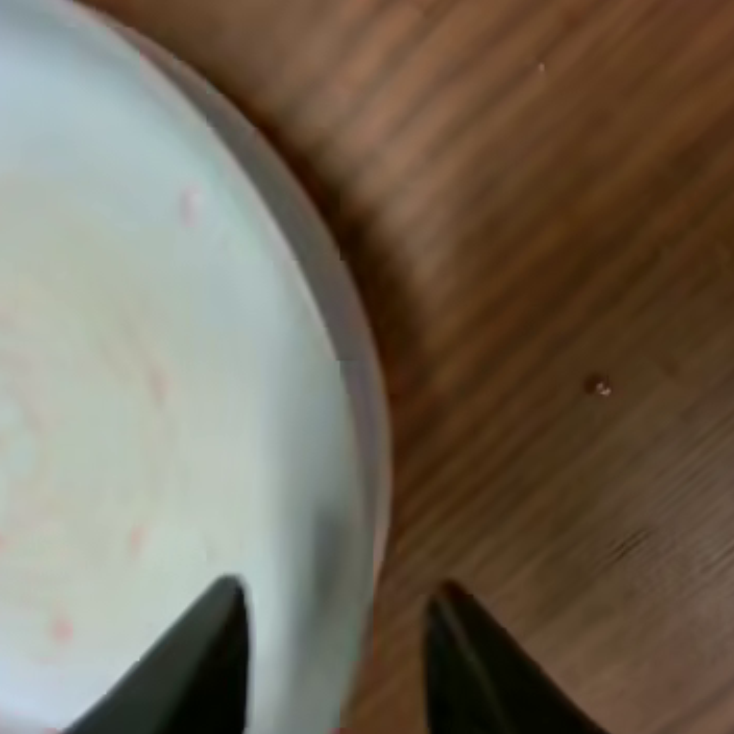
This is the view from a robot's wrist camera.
### Lateral shift needed to align the end effector with the white plate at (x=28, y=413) in inches? Roughly is fine. Reply in plain English.
Approximately 3 in to the left.

### how far forward must the claw go to be level with the white plate
(Unit: inches) Roughly is fine. Reply in plain English.
Around 3 in to go.

